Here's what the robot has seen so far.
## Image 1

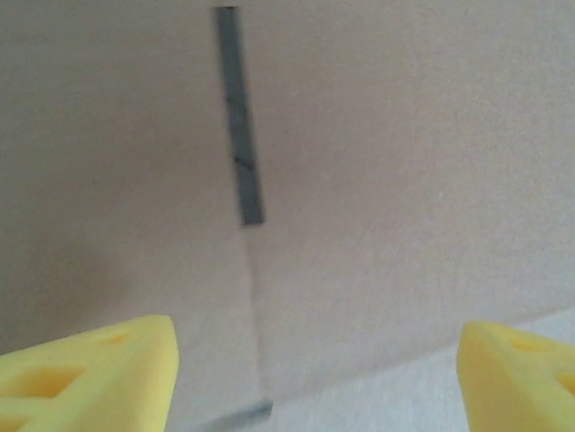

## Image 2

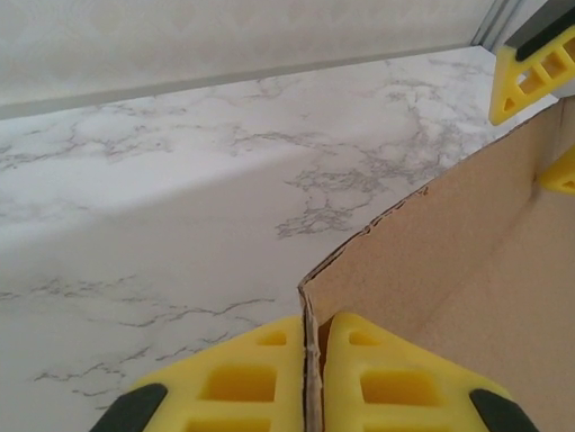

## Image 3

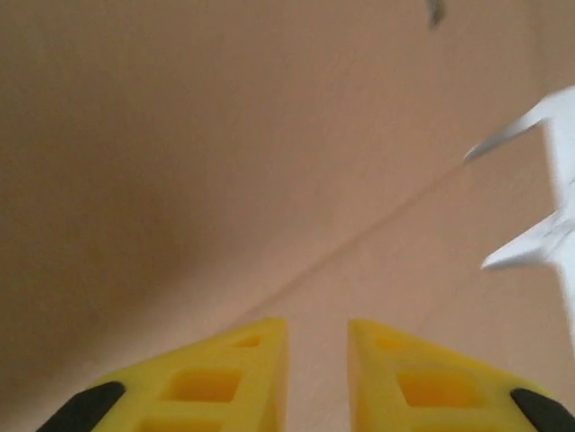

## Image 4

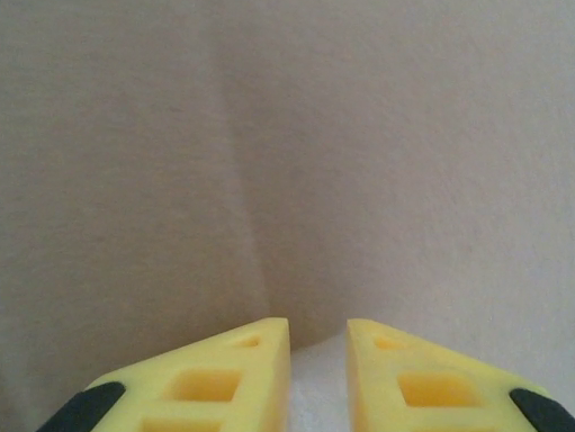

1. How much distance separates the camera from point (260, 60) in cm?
8.7 cm
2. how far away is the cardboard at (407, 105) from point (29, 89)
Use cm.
7.5 cm
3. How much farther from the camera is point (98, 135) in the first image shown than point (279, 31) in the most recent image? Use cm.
4.1 cm
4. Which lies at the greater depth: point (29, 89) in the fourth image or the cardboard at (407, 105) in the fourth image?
The cardboard at (407, 105) in the fourth image
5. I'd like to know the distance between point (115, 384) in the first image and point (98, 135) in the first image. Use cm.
8.0 cm
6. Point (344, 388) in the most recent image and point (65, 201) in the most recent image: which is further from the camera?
Point (344, 388) in the most recent image
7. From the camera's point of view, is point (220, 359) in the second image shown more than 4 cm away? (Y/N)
Y
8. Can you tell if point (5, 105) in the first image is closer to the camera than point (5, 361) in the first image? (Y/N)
N
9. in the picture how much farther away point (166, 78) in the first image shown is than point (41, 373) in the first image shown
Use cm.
6.5 cm
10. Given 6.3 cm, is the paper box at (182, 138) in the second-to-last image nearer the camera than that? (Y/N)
N
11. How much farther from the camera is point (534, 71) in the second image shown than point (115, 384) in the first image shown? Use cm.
12.0 cm
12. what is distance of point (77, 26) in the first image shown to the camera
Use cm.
12.3 cm
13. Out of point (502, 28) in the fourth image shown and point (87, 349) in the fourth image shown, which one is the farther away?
Point (502, 28) in the fourth image shown
